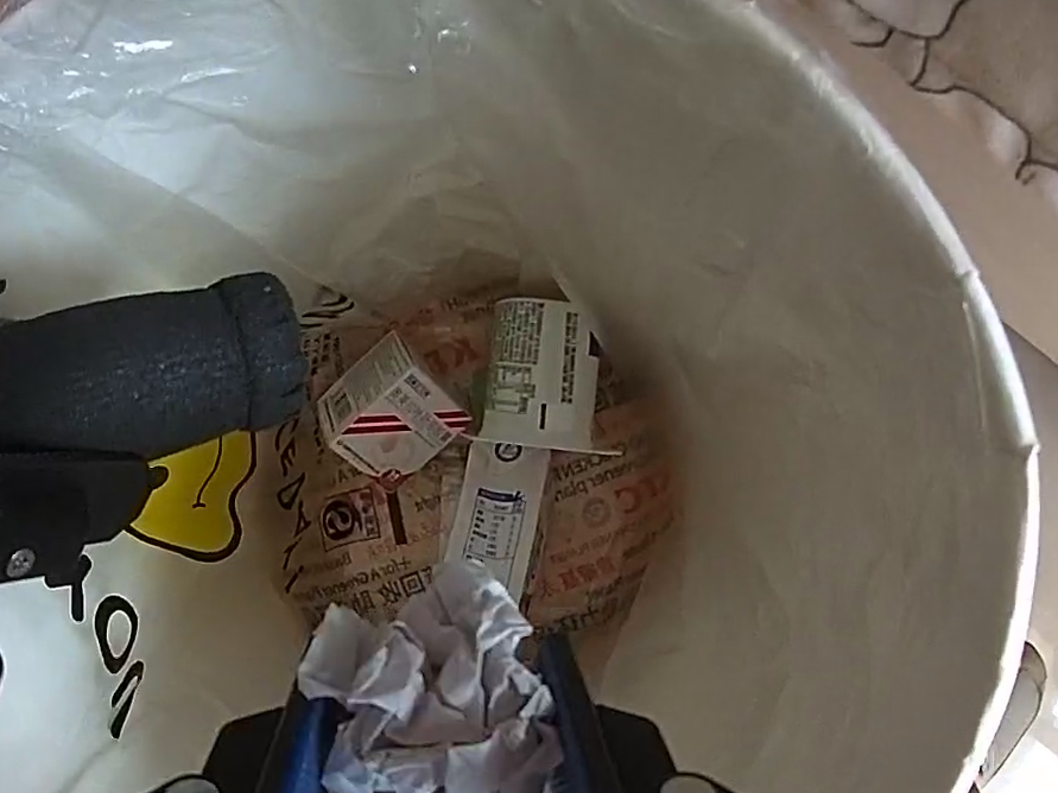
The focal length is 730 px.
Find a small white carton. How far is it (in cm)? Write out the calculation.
Position in the image: (393, 417)
Endpoints: (346, 369), (428, 462)
Size in pixels = √((428 − 346)² + (462 − 369)²) = 124 px
Real size ≈ 5.9 cm
Depth = focal length × real size ÷ size in pixels = 730 × 5.9 ÷ 124 = 34.7 cm
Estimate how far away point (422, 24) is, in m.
0.12
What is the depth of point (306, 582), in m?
0.37
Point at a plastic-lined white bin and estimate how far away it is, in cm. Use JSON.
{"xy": [860, 205], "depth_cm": 8.8}
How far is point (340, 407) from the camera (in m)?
0.34
